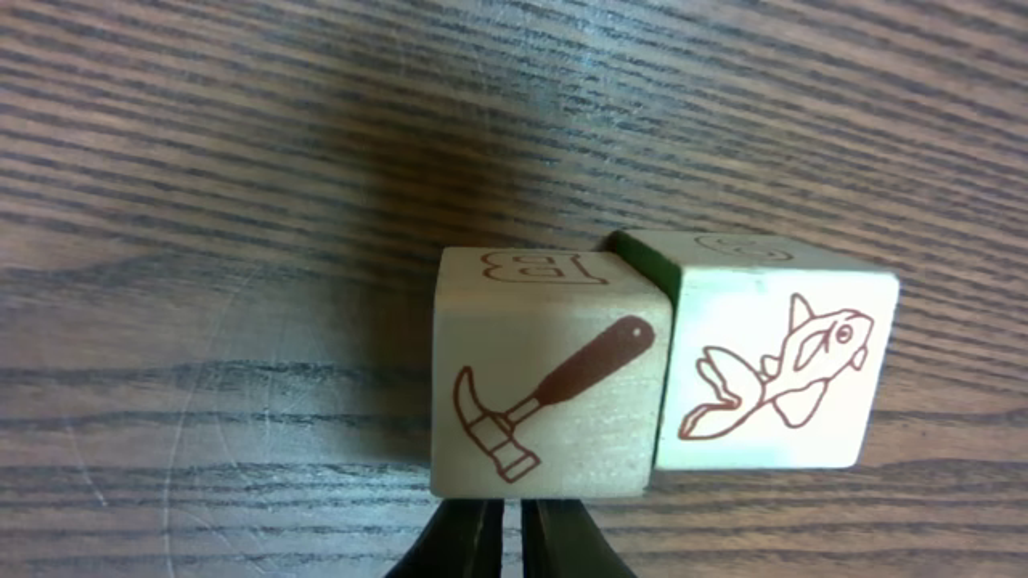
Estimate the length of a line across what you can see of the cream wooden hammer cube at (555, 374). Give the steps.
True size ~ 2.8 cm
Opposite edges: (435, 372), (663, 376)
Size in pixels = sqrt((663 - 435)**2 + (376 - 372)**2) = 228 px
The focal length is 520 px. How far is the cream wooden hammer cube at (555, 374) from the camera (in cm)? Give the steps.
Distance from the camera = focal length * true size / size in pixels = 520 * 2.8 / 228 = 6.4 cm
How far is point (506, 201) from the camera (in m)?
0.091
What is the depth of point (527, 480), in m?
0.067
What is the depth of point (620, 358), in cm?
6.4
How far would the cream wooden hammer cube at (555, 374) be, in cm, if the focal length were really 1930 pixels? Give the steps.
Distance from the camera = focal length * true size / size in pixels = 1930 * 2.8 / 228 = 23.7 cm
